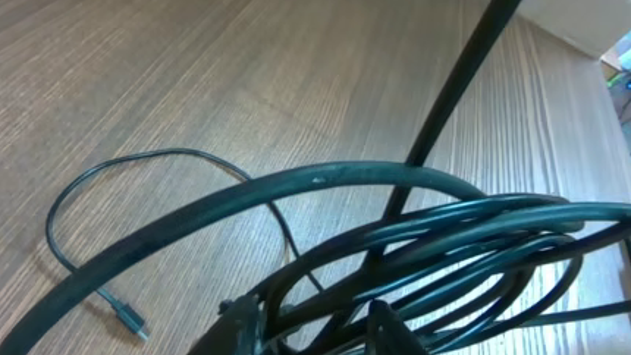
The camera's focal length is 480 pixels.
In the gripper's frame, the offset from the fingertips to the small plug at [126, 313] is 4.4in left, 5.3in down and 5.4in forward.
